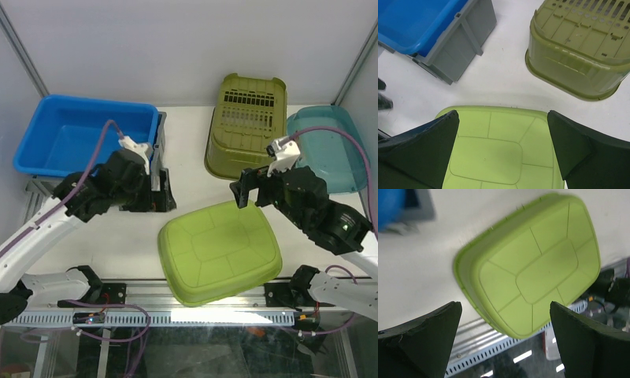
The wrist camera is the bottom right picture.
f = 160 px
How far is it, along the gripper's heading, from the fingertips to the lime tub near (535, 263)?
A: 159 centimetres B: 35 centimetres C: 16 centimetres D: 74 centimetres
C
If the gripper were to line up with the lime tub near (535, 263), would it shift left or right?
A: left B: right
B
